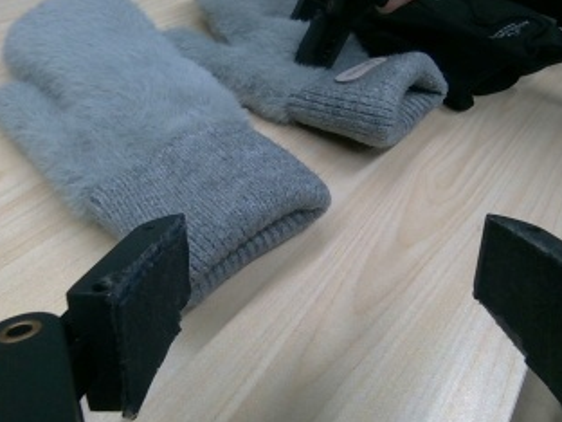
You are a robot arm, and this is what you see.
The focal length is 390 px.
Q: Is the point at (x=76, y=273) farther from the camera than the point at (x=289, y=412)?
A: Yep.
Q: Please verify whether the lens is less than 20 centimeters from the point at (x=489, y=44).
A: Nope.
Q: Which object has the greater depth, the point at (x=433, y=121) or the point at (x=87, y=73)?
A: The point at (x=433, y=121).
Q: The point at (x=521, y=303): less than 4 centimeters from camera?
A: Nope.
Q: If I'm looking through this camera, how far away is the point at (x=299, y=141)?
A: 22.4 centimeters.
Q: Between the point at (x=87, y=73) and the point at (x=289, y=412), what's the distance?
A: 18.1 centimeters.
